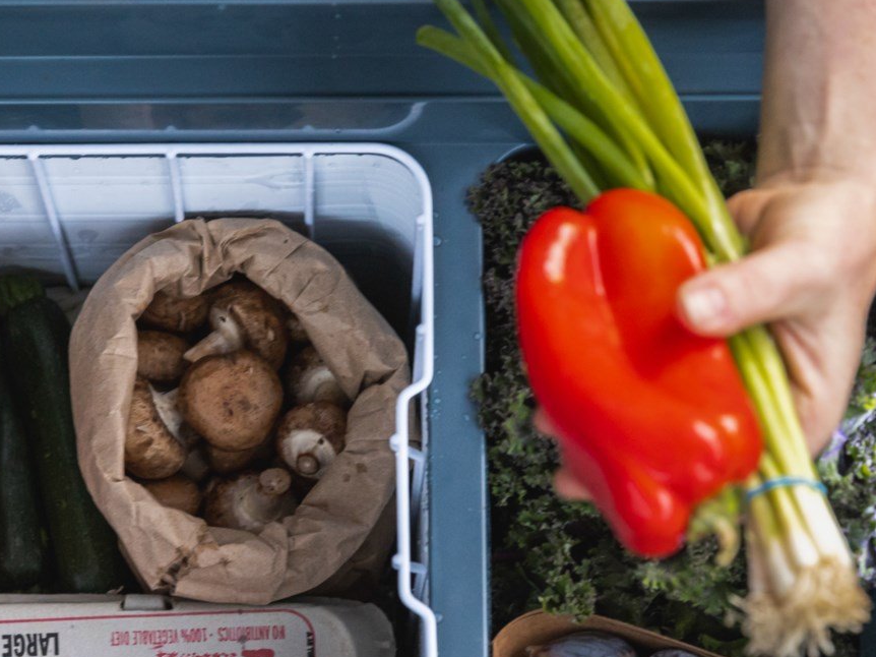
[request] Could you figure out which of the green zucchini at column 53, row 435 and the red bell pepper at column 630, row 365 is farther away?
[reply] Comparing the green zucchini at column 53, row 435 with the red bell pepper at column 630, row 365, the object at greater depth is the green zucchini.
[request] does the camera sit more than 1000 mm from the bunch of green onion
Answer yes or no.
[reply] no
[request] Say whether the brown paper bag at column 335, row 340 is located less than 600 mm from the camera that shot this. Answer yes or no.
[reply] no
[request] Which of pixel column 833, row 145 and pixel column 2, row 638 is the camera farther from?
[reply] Of pixel column 833, row 145 and pixel column 2, row 638, the camera is farther from pixel column 2, row 638.
[request] What's the straight distance from the red bell pepper at column 630, row 365 over to the bunch of green onion at column 658, row 155? No need to be exact.
[reply] The 3D distance between the red bell pepper at column 630, row 365 and the bunch of green onion at column 658, row 155 comes to 86 mm.
[request] What is the depth value of pixel column 482, row 233? No need to be exact.
[reply] The z-distance from the camera to pixel column 482, row 233 is 794 mm.
